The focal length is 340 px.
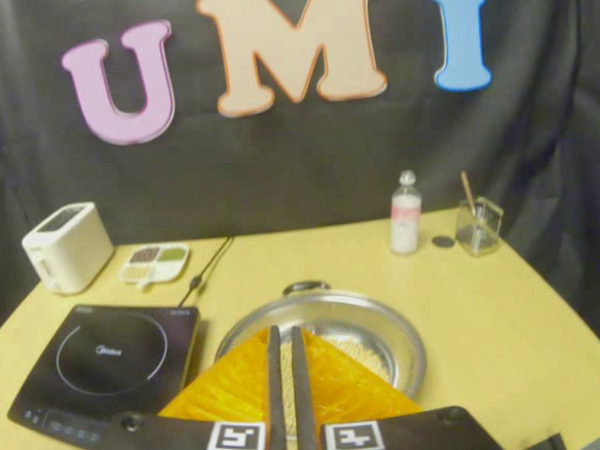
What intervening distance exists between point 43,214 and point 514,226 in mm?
1441

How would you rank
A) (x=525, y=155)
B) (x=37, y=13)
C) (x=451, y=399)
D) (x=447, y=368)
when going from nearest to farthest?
(x=451, y=399) → (x=447, y=368) → (x=37, y=13) → (x=525, y=155)

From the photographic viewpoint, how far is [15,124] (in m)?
0.620

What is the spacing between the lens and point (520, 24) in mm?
555

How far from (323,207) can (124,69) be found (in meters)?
0.611

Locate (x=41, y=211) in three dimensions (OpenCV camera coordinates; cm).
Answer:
(-76.8, -2.6, 76.2)

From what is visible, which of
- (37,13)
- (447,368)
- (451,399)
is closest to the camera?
(451,399)

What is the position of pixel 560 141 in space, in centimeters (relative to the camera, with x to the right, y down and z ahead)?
(80.4, -26.2, 74.4)

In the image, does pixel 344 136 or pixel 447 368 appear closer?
pixel 447 368

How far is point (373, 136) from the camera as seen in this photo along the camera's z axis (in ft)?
2.359

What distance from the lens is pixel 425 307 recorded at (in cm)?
52.9

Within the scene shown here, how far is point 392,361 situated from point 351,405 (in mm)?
386

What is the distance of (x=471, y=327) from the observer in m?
0.462

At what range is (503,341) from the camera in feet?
1.362

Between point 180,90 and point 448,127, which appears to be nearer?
point 180,90

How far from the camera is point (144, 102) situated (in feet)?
2.096

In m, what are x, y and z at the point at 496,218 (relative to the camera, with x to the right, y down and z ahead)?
(0.425, -0.007, 0.621)

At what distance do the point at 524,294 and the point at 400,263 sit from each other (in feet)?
0.893

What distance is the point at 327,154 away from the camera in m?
0.738

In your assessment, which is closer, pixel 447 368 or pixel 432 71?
pixel 447 368

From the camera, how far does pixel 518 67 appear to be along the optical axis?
0.624 metres

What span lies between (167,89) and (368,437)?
0.753 meters

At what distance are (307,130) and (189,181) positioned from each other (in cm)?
31.1
